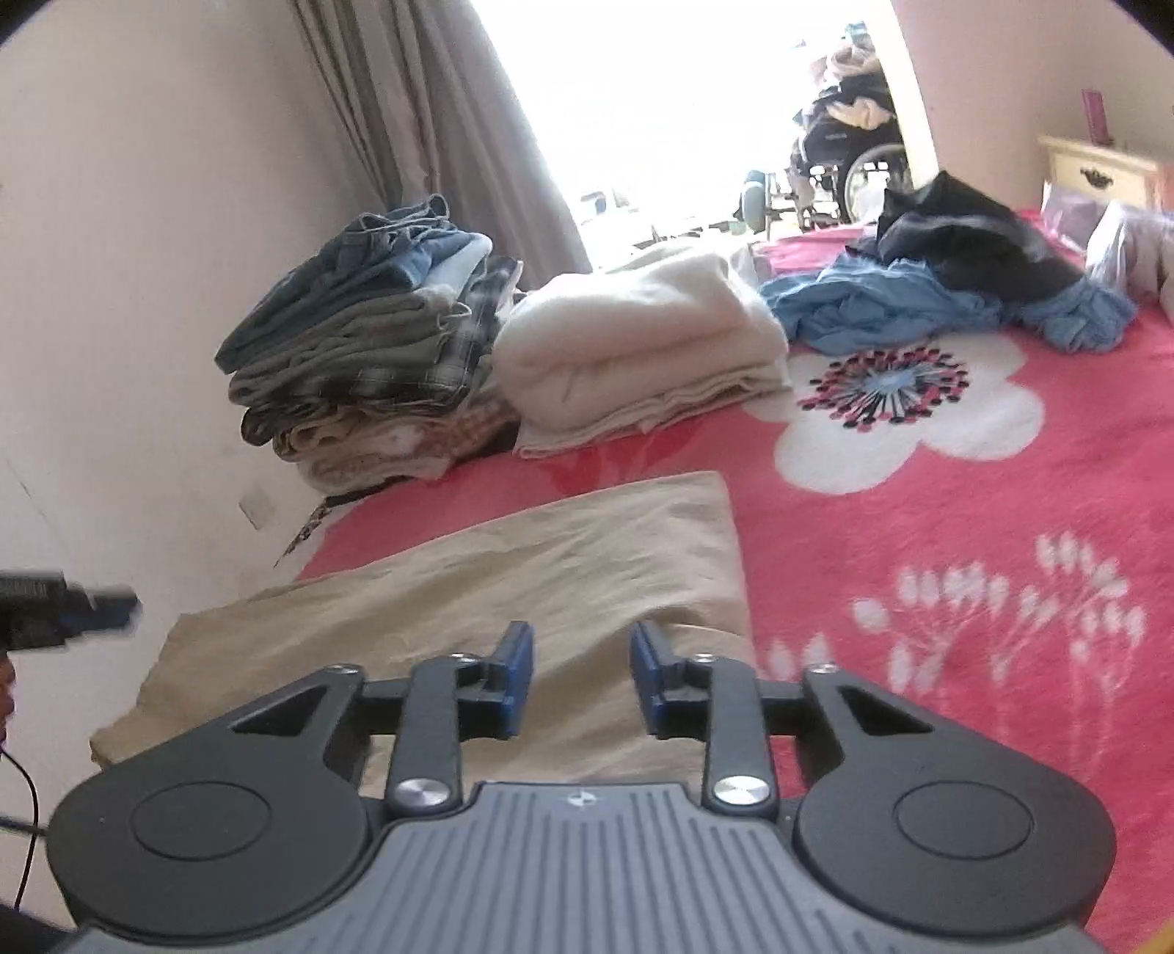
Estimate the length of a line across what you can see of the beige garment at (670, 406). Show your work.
True size ≈ 22.2 cm
Endpoints: (515, 445), (787, 378)
Apparent size = √((787 − 515)² + (445 − 378)²) = 280 px
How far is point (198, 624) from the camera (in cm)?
35.7
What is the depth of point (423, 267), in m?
0.42
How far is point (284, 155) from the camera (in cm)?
125.4
